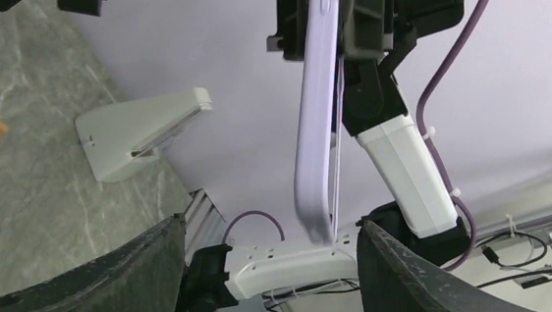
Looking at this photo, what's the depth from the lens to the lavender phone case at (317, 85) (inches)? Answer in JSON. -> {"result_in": 6.2}
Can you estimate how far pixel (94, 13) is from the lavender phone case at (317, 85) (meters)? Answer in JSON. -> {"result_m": 0.380}
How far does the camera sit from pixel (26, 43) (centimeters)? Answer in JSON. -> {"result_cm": 62.7}
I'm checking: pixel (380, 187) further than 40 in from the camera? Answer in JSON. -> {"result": false}
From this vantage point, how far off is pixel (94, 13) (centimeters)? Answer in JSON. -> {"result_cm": 45.4}
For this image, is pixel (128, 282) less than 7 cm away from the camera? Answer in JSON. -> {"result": false}
